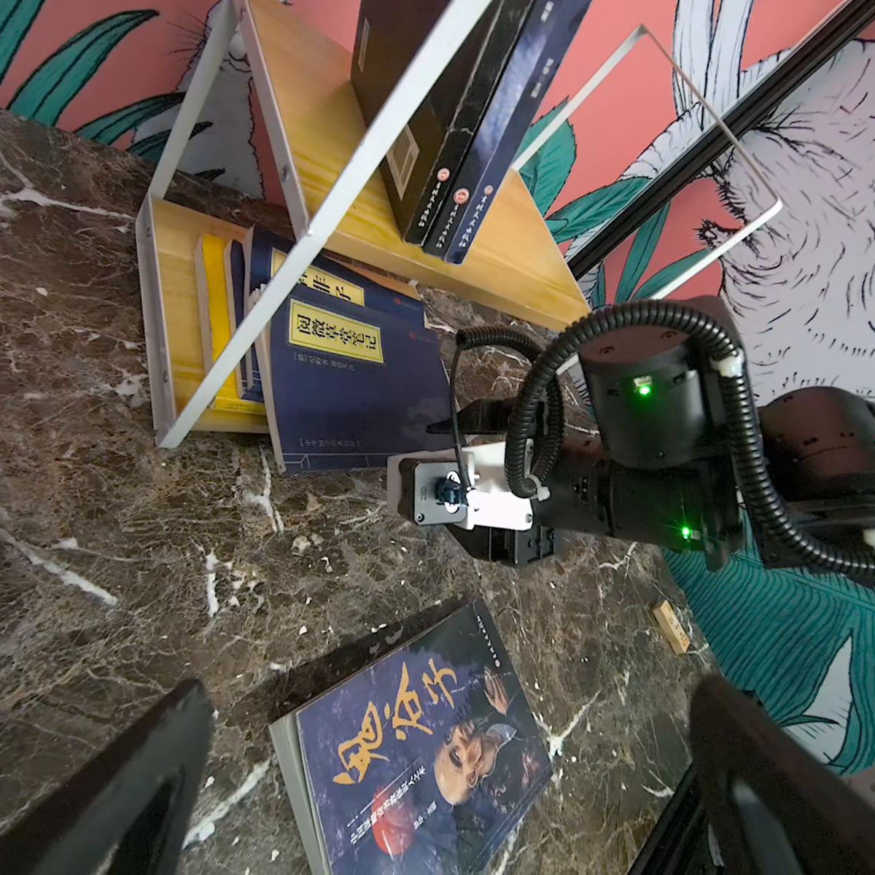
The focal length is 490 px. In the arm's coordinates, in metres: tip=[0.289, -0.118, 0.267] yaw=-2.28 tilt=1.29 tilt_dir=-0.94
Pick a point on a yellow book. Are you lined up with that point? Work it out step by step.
Yellow book: pixel (215, 326)
Going straight down, the gripper lands at: (115, 834)
Gap right in the image ≈ -0.055 m, ignoring height (the point only appears right of the landing spot because of the viewpoint)
Gap up in the image ≈ 0.267 m
Image right, in the arm's axes = (cos(yaw), sin(yaw)) = (cos(-2.28), sin(-2.28)) = (-0.651, -0.759)
Image up, in the arm's axes = (-sin(yaw), cos(yaw)) = (0.759, -0.651)
Move = gap right × image right + gap up × image up = -0.055 × (-0.651, -0.759) + 0.267 × (0.759, -0.651) = (0.238, -0.132) m
Target = tip + move = (0.289, -0.118) + (0.238, -0.132) = (0.527, -0.250) m
Distance to move = √(0.238² + (-0.132)²) = 0.272 m
Lined up (within 0.02 m)? 0.272 ≥ 0.02, so no
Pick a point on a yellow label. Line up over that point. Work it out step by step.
Yellow label: pixel (322, 329)
Going straight down, the gripper lands at: (115, 834)
Gap right in the image ≈ 0.012 m
Gap up in the image ≈ 0.287 m
Image right, in the arm's axes = (cos(yaw), sin(yaw)) = (cos(-2.28), sin(-2.28)) = (-0.651, -0.759)
Image up, in the arm's axes = (-sin(yaw), cos(yaw)) = (0.759, -0.651)
Move = gap right × image right + gap up × image up = 0.012 × (-0.651, -0.759) + 0.287 × (0.759, -0.651) = (0.210, -0.196) m
Target = tip + move = (0.289, -0.118) + (0.210, -0.196) = (0.499, -0.314) m
Distance to move = √(0.210² + (-0.196)²) = 0.287 m
Already lined up (within 0.02 m)? 0.287 ≥ 0.02, so no
